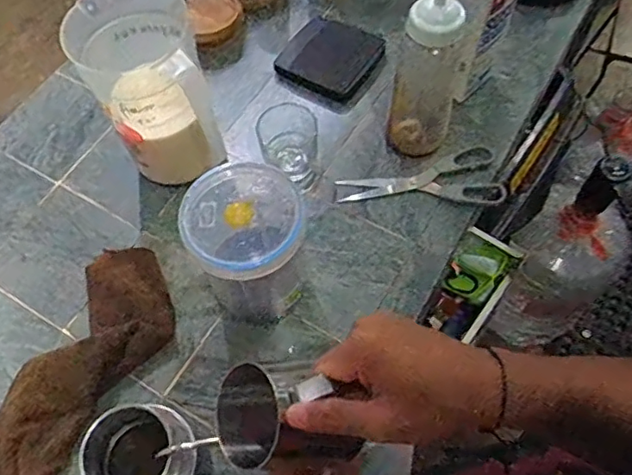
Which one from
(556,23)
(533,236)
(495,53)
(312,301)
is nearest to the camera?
(312,301)

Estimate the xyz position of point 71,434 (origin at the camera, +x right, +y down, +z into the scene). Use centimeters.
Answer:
(-25.6, 20.6, 59.7)

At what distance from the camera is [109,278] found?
66.6 centimetres

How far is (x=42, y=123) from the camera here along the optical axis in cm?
81.1

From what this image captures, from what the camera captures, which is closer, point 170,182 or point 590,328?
point 170,182

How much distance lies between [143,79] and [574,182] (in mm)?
1174

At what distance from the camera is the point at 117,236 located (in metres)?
0.722

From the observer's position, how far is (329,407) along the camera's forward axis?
0.356m

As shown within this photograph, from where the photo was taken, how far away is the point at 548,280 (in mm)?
1390

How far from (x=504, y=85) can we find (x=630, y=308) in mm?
1128

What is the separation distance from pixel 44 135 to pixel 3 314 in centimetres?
26.7

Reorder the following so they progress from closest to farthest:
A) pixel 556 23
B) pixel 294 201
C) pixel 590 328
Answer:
pixel 294 201 < pixel 556 23 < pixel 590 328

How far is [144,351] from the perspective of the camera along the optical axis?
2.080 feet

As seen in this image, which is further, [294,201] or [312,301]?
[312,301]

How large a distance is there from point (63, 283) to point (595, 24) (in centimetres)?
191.3

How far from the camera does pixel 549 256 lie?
1.321 m

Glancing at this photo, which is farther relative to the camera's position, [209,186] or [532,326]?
[532,326]

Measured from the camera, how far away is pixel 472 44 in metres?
0.725

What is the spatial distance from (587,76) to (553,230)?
1112 mm

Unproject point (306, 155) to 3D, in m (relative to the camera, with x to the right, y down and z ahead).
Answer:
(-0.012, -0.105, 0.747)

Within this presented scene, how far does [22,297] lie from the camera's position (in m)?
0.685

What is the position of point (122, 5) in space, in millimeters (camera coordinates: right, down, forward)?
(-211, -253, 626)

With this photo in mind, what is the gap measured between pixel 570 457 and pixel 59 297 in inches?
22.10
